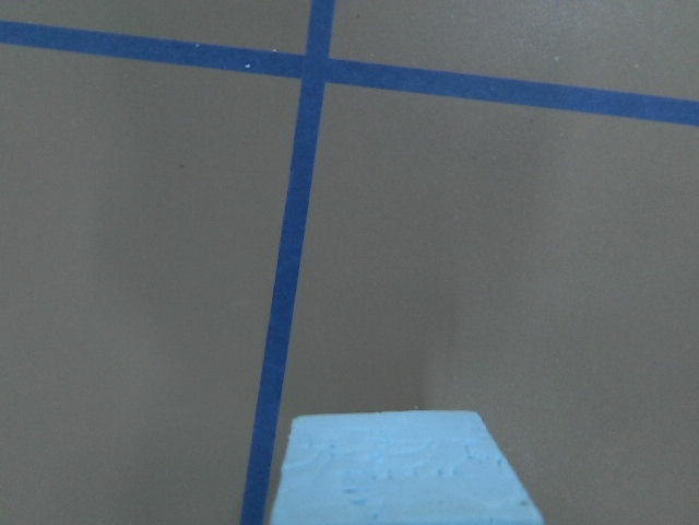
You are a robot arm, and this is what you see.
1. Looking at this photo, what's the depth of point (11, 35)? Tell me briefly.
Its depth is about 0.223 meters.
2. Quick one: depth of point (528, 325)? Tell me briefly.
Around 0.212 meters.
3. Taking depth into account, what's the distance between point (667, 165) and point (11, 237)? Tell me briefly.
They're about 0.285 meters apart.
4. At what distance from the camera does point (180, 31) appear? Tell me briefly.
Its depth is about 0.218 meters.
